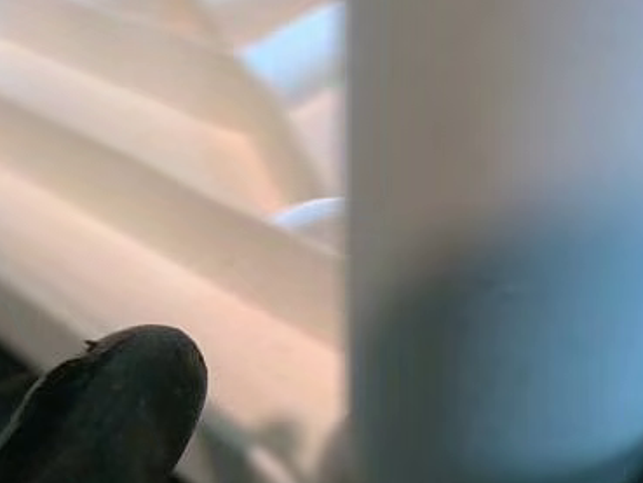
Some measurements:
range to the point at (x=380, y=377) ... 6.2 cm
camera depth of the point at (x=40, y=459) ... 6.4 cm
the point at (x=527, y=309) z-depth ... 5.2 cm
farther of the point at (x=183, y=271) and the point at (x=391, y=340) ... the point at (x=183, y=271)
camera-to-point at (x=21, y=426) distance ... 6.8 cm
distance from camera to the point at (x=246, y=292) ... 15.2 cm
